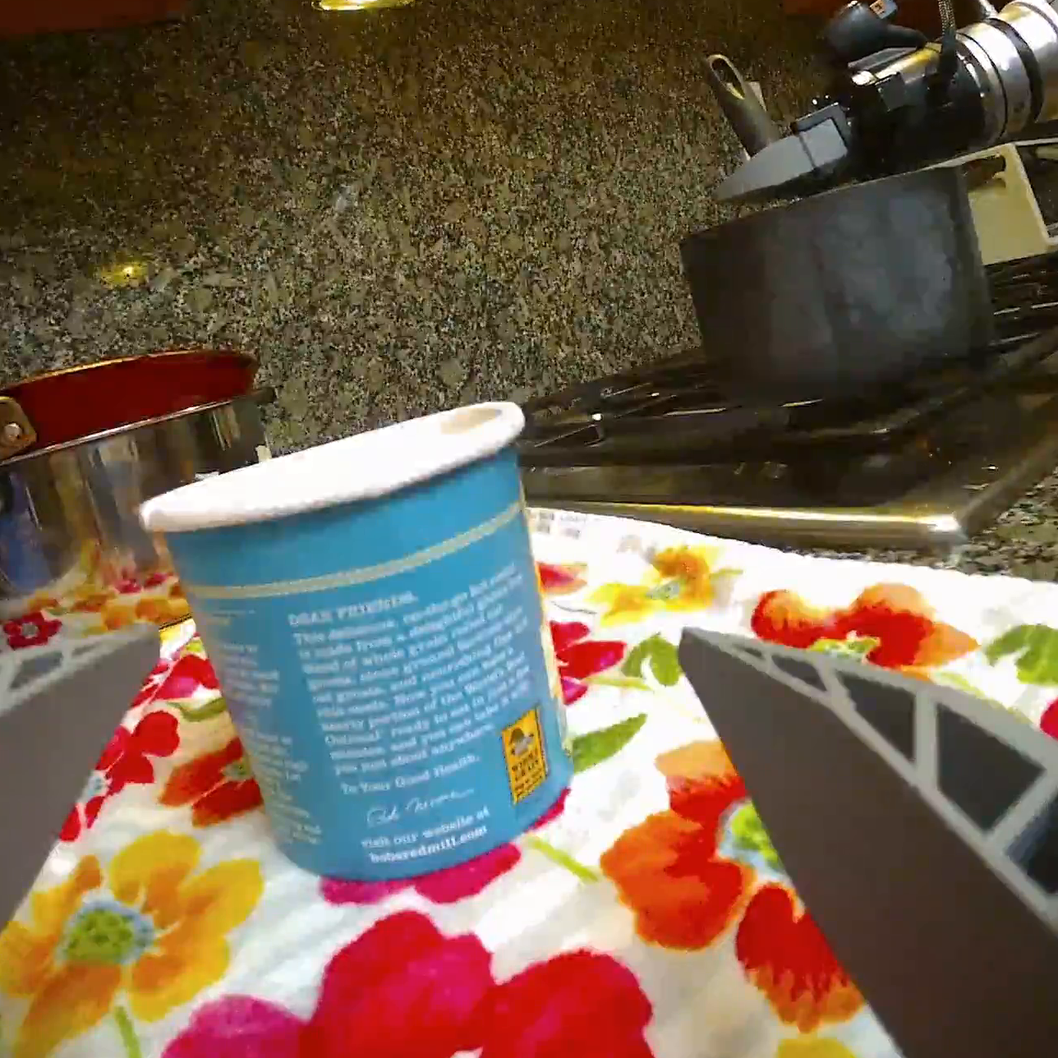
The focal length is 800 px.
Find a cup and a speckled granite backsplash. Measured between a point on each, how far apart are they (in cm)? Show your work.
Cup: at (361, 588), depth ≈ 14.3 cm
Speckled granite backsplash: at (434, 203), depth ≈ 81.6 cm
Offset in the image plane ≈ 25.9 cm
Depth offset = 81.6 - 14.3 = 67.3 cm
Total distance = √(offset in the image plane² + depth offset²) = √(25.9² + 67.3²) = 72.1 cm
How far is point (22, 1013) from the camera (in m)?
0.13
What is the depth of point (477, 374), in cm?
83.0
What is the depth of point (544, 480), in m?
0.45
